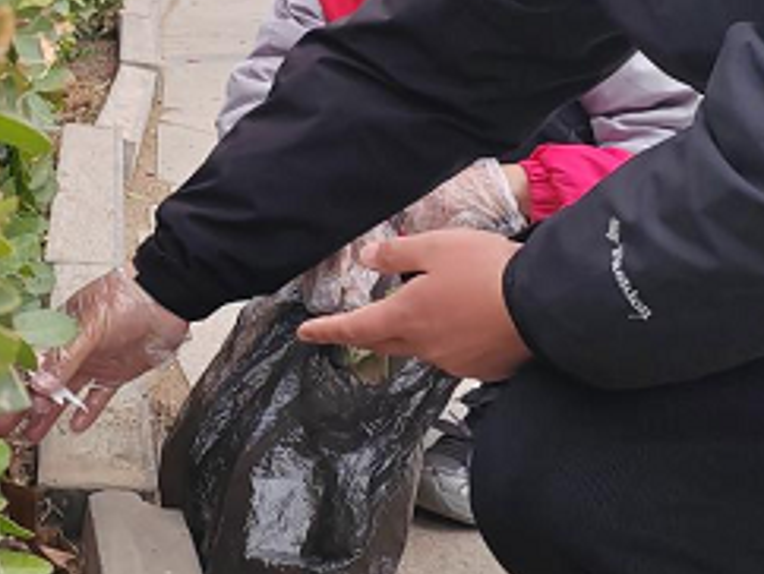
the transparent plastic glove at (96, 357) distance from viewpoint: 58.2 in
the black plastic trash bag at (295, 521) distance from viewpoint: 57.4 in
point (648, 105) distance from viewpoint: 75.9 in
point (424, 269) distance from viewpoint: 53.5 in
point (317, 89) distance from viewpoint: 61.2 in
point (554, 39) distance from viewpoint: 61.4 in
